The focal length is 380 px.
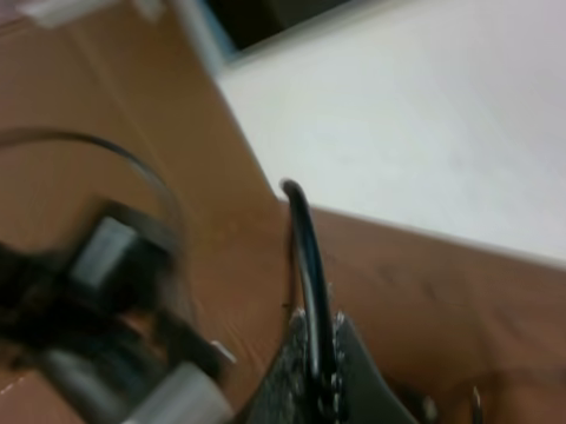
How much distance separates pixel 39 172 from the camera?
813 mm

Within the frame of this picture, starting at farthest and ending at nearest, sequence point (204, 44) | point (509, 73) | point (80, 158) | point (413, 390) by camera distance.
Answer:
point (204, 44) > point (80, 158) > point (413, 390) > point (509, 73)

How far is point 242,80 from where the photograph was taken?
33.93 inches

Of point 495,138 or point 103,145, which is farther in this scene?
point 103,145

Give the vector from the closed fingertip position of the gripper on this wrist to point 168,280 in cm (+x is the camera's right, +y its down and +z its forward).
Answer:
(-8.5, 1.2, 17.1)

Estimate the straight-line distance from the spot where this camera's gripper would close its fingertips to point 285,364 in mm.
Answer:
27

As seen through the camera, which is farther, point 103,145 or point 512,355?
point 103,145

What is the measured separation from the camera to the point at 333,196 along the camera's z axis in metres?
0.83

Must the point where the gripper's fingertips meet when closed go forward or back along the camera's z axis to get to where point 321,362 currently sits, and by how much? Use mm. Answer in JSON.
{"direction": "back", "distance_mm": 22}

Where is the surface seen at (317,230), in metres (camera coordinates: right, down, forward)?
(0.078, 0.040, 0.831)

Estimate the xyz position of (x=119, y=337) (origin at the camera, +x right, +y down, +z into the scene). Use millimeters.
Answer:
(-105, 82, 257)

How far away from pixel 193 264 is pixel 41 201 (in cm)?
34.2

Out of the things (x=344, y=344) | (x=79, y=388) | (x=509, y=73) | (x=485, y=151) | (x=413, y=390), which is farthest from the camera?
(x=485, y=151)

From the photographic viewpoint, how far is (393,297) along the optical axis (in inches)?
21.76

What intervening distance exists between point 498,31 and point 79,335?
44.8 centimetres

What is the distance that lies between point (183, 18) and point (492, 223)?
80.3 cm

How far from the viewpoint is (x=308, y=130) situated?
29.81 inches

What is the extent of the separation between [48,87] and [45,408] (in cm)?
60.8

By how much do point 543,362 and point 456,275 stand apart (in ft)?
0.57

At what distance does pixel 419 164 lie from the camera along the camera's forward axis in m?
0.56

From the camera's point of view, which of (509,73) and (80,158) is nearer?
(509,73)

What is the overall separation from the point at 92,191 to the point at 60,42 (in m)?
0.30

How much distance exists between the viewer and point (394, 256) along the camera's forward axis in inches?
25.00

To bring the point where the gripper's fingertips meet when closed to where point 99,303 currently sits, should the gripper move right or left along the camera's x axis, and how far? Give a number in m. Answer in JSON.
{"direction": "left", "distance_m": 0.125}

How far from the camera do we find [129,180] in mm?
897

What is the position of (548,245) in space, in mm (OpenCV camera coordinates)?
(342, 43, 463)

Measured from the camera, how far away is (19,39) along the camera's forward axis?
76.9 cm
